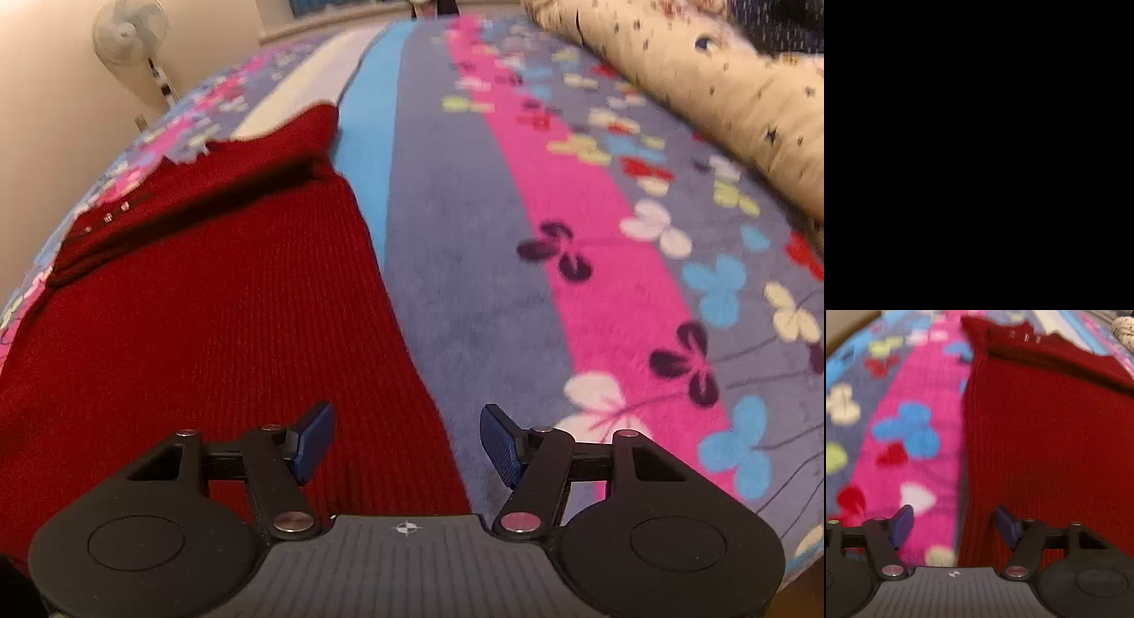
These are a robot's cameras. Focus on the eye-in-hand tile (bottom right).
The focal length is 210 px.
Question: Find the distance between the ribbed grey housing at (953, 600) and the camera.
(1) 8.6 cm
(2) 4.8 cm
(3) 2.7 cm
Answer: (2) 4.8 cm

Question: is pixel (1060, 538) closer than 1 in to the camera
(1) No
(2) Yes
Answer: (1) No

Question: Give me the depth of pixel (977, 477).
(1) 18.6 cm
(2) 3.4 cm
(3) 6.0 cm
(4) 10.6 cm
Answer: (1) 18.6 cm

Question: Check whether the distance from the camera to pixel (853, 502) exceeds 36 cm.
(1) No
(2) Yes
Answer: (1) No

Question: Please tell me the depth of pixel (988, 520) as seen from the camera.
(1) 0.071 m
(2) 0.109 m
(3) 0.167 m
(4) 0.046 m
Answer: (3) 0.167 m

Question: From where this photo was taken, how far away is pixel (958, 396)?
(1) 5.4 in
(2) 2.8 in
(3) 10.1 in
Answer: (3) 10.1 in

